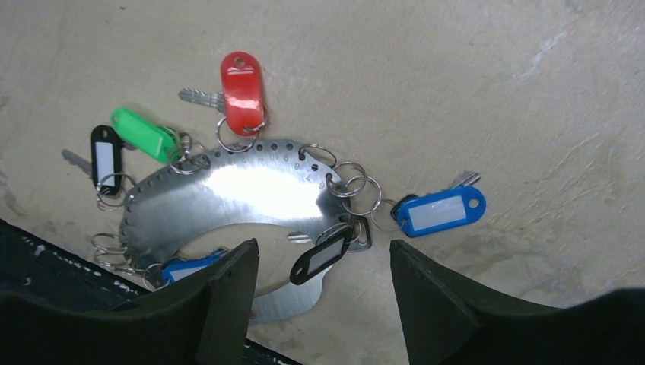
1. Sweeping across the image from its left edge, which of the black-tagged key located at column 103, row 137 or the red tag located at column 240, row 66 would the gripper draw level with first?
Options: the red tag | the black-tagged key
the black-tagged key
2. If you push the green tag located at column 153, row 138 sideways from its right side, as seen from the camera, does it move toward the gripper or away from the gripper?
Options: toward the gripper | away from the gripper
away from the gripper
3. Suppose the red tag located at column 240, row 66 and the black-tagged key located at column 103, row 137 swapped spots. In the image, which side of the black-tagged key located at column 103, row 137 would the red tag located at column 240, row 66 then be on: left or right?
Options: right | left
left
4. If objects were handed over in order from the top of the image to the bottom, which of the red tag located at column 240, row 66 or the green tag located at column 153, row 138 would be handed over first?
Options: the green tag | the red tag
the red tag
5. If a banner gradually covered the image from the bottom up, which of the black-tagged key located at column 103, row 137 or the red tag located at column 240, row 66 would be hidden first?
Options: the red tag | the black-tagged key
the black-tagged key
